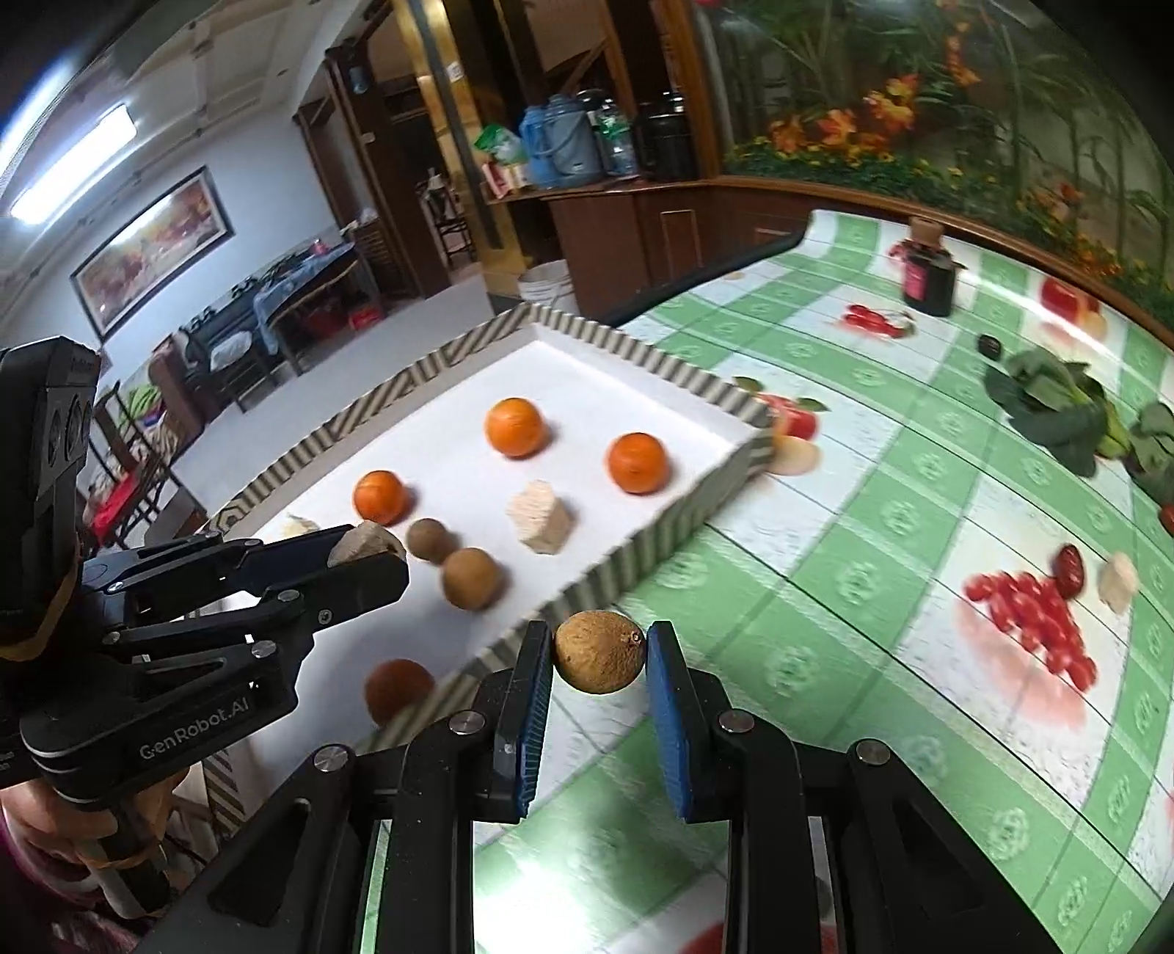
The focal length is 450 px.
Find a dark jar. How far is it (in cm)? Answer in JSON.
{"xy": [928, 275], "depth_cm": 28.2}
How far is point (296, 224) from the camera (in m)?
3.112
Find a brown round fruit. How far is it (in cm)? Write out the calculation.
Pixel: (599, 652)
Endpoints: (599, 610), (599, 695)
Size in pixels = 695 − 610 = 85 px
True size ≈ 2.3 cm
Distance = focal length × true size / size in pixels = 450 × 2.3 / 85 = 12.2 cm
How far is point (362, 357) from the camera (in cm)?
269.5
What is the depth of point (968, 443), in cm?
20.4
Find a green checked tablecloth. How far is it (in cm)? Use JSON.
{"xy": [843, 587], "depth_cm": 17.4}
